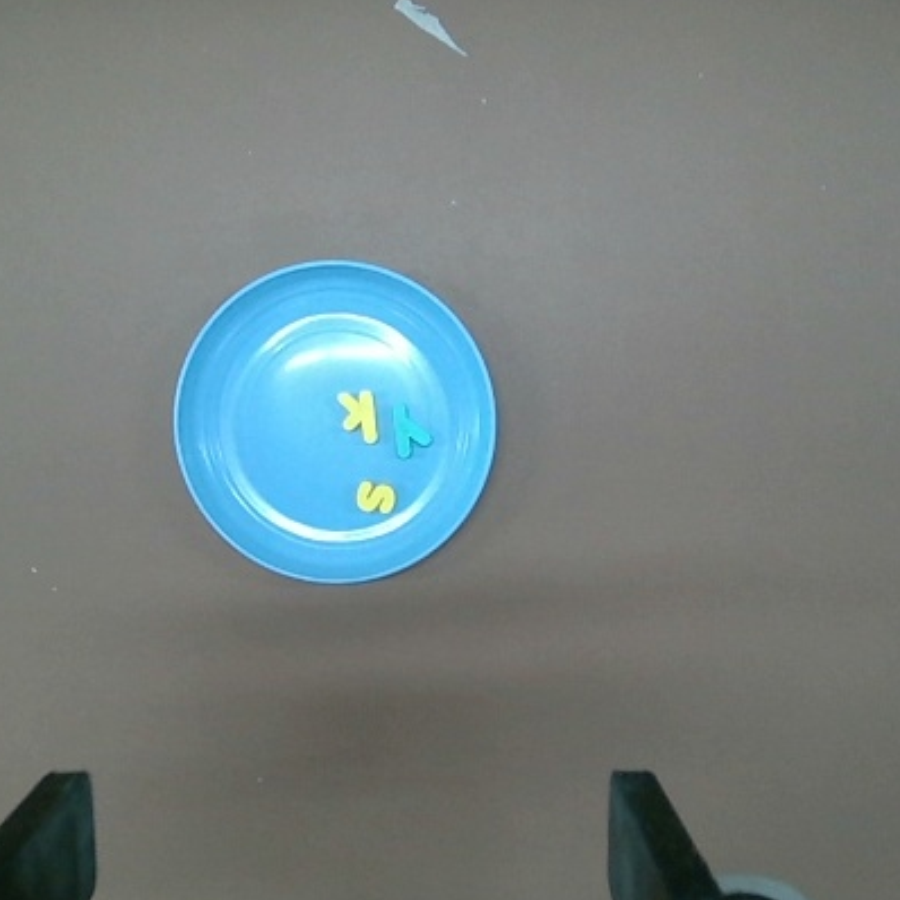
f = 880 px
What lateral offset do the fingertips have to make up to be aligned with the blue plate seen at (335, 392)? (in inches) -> Left 1.4 in.
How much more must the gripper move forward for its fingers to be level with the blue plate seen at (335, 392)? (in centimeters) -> ~39.4 cm.
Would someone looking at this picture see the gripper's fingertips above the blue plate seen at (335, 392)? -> No.
